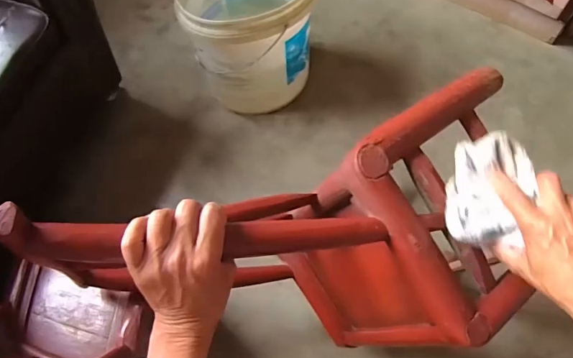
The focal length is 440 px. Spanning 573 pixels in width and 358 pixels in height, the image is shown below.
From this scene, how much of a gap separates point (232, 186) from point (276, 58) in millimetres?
300

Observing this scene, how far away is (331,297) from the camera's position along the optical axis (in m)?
0.706

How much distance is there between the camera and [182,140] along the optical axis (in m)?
1.059

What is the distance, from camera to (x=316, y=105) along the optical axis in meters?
1.086

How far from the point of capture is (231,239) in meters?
0.428

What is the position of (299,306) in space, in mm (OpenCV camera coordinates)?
(22, 256, 873)

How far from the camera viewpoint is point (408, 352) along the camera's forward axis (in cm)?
81.4

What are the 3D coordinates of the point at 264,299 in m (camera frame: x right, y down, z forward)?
(-0.048, 0.235, 0.857)

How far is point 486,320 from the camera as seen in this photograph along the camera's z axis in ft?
1.422

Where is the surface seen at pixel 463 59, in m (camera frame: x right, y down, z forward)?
(0.453, -0.335, 1.094)

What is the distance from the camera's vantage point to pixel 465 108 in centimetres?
54.4

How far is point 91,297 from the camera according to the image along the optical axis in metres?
0.725

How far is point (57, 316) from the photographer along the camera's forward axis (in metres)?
0.702
